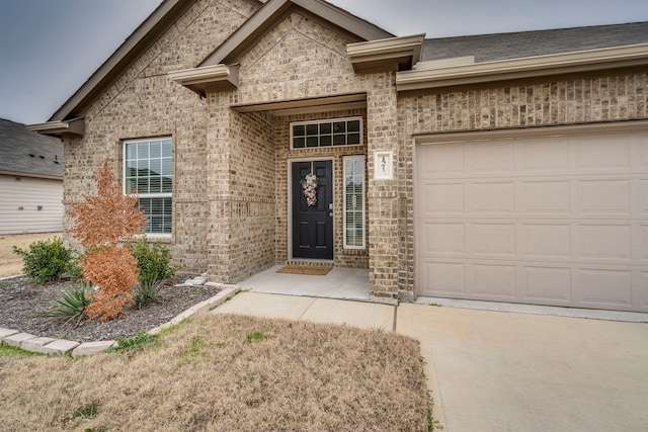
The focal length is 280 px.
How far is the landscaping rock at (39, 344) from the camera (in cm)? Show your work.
Endpoints: (20, 347), (54, 339)
Physical size ≈ 35.6 cm
Size in pixels = √((54 − 20)² + (347 − 339)²) = 35 px
Distance = focal length × physical size / size in pixels = 280 × 35.6 / 35 = 284.8 cm
